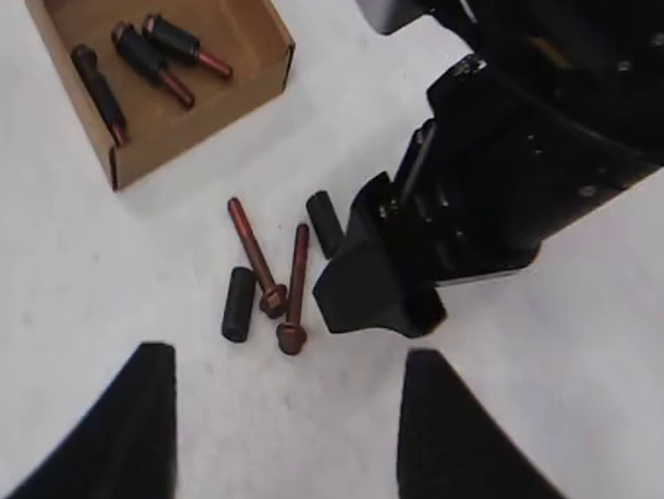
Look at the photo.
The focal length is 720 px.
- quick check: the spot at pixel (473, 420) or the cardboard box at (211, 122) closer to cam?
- Looks like the spot at pixel (473, 420).
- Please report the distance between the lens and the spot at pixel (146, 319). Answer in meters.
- That's 0.410 meters.
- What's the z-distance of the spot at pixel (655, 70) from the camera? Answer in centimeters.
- Approximately 21.8 centimeters.
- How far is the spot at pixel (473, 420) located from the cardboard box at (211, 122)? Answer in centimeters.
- ~38.0 centimeters
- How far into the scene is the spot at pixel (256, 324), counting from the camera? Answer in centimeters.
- It's about 42.2 centimeters away.
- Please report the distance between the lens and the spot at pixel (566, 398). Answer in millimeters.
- 441 millimeters from the camera.
